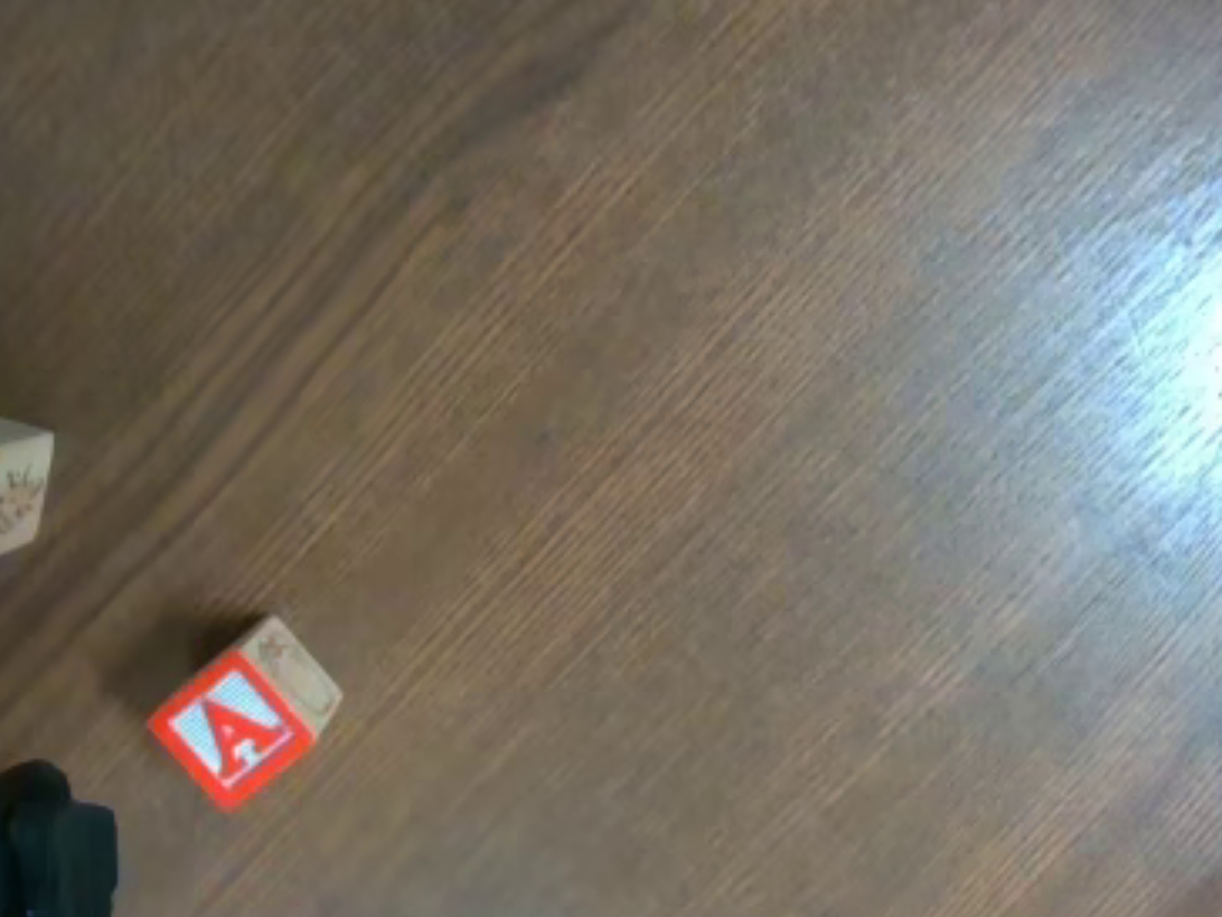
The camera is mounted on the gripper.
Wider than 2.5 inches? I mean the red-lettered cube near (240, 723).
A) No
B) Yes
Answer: A
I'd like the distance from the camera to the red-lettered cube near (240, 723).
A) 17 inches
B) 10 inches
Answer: B
